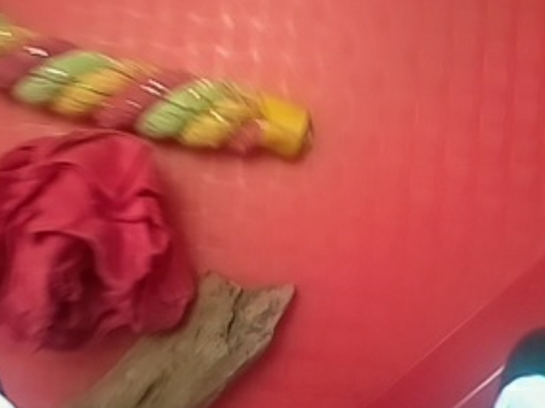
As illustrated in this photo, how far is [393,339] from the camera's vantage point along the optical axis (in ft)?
0.51

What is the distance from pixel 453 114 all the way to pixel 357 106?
2.4 centimetres

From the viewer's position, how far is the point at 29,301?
0.12 metres

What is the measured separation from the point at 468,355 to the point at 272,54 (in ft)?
0.28

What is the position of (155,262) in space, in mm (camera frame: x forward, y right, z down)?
(137, -25, 13)

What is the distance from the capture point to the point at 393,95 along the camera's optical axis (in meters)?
0.16

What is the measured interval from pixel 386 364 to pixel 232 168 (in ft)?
0.20

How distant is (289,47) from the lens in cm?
16.0

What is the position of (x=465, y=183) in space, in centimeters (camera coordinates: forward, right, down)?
(15.8, 4.7, -0.5)

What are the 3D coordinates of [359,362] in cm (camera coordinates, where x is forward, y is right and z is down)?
(15.7, 2.1, 3.8)

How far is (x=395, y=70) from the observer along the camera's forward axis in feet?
0.52

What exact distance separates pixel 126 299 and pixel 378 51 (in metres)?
0.09

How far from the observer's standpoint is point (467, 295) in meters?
0.16

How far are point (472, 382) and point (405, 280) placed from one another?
0.091 feet

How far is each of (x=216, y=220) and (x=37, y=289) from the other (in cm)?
5.1

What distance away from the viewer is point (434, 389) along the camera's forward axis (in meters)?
0.15

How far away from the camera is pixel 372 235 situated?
15.8 centimetres

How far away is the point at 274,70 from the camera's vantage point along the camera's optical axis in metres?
0.16
